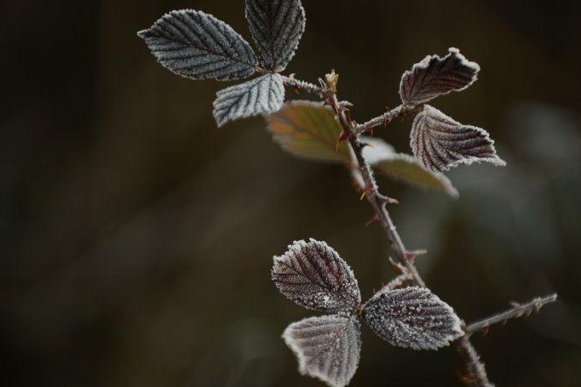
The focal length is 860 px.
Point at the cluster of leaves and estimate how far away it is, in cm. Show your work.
Pixel: (326, 146)
Opposite edges: (268, 116), (457, 192)
Span in pixels = sqrt((457 - 268)^2 + (192 - 116)^2) = 204 px
Physical span: about 7.5 cm
Depth = focal length * physical span / span in pixels = 860 * 7.5 / 204 = 31.6 cm
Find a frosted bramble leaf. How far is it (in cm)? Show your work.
Pixel: (199, 47)
Opposite edges: (137, 32), (256, 65)
Span in pixels = sqrt((256 - 137)^2 + (65 - 32)^2) = 123 px
Physical span: about 3.7 cm
Depth = focal length * physical span / span in pixels = 860 * 3.7 / 123 = 25.9 cm
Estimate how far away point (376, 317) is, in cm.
25.9
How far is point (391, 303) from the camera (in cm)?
25.8
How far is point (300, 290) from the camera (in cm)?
26.0
